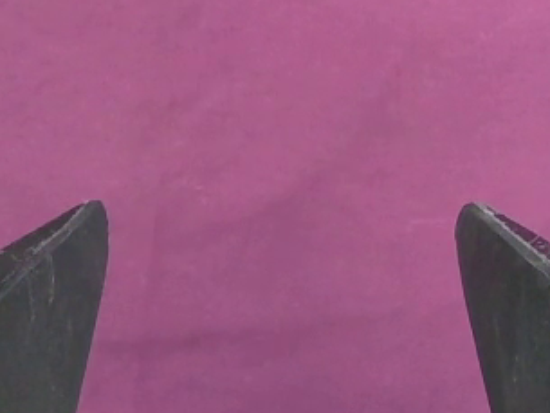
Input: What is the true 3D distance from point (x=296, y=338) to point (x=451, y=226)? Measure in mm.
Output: It comes to 72 millimetres.
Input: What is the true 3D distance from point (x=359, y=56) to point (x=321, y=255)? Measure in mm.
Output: It comes to 76 millimetres.
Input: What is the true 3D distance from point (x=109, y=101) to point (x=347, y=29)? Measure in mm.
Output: It comes to 93 millimetres.
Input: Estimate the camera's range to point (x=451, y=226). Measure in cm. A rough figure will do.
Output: 27 centimetres, roughly.
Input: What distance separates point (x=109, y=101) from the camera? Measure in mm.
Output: Close to 264 millimetres.
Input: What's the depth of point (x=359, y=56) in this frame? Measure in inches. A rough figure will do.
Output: 10 inches or so.
